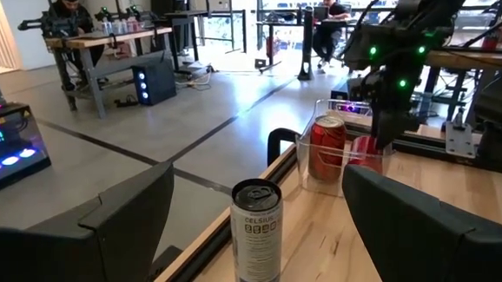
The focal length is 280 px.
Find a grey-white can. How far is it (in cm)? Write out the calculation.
Position in the image: (256, 229)
Opposite edges: (231, 229), (281, 229)
Size in the image = 281 - 231 = 50 px
Actual size ~ 5.4 cm
Distance = focal length * actual size / size in the image = 280 * 5.4 / 50 = 30.2 cm
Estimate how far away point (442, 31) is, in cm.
44.1
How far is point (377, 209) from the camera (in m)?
0.085
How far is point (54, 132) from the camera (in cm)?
290.7
